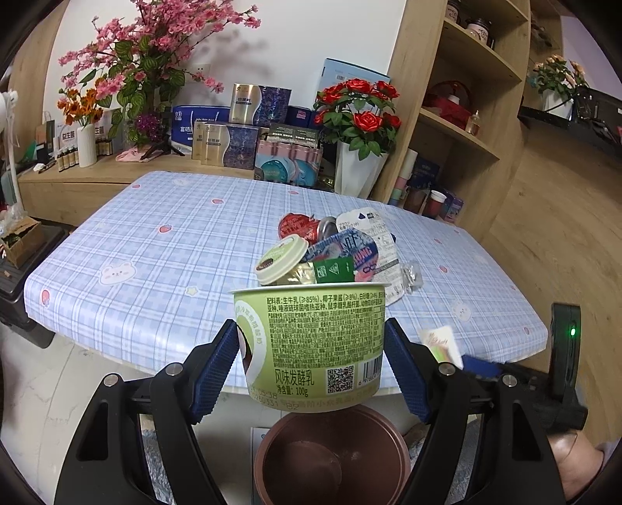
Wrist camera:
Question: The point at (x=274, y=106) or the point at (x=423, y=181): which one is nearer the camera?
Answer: point at (x=274, y=106)

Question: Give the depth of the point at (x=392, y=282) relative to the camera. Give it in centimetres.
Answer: 38.1

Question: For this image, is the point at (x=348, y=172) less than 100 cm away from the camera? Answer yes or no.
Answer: yes

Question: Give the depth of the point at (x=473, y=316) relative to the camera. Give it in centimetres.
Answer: 39.3

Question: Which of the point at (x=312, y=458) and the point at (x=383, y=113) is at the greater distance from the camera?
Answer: point at (x=383, y=113)

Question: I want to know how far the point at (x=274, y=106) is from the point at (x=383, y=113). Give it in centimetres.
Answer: 38.6

